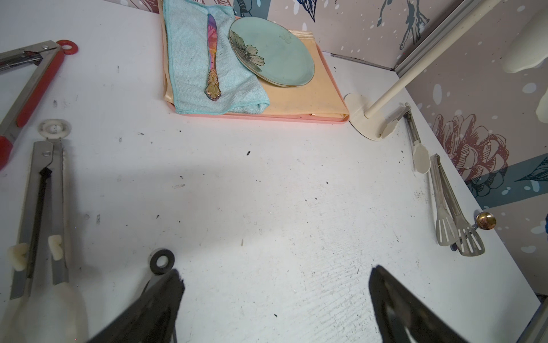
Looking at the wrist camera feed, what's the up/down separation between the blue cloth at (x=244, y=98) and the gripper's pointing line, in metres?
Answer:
up by 0.042
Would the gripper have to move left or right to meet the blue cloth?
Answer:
left
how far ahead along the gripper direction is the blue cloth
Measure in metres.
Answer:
0.260
